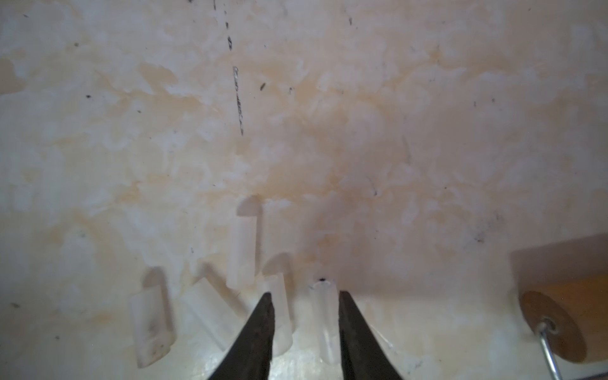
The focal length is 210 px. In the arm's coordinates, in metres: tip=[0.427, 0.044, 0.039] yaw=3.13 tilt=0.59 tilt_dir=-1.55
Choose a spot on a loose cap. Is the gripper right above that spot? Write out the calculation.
Loose cap: at (324, 319)
Where the gripper would land: (308, 286)
Error right in the image ≈ 0.009 m
Error up in the image ≈ -0.017 m
Image right, in the arm's axes = (cos(yaw), sin(yaw)) = (cos(3.13), sin(3.13)) = (-1.000, 0.012)
Image up, in the arm's axes = (-sin(yaw), cos(yaw)) = (-0.012, -1.000)
Move = error right × image right + error up × image up = 0.009 × (-1.000, 0.012) + (-0.017) × (-0.012, -1.000) = (-0.009, 0.017) m
New position = tip + move = (0.427, 0.044) + (-0.009, 0.017) = (0.418, 0.061) m
Distance to move = √((-0.009)² + 0.017²) = 0.019 m
Lined up (within 0.02 m)? 0.019 < 0.02, so yes
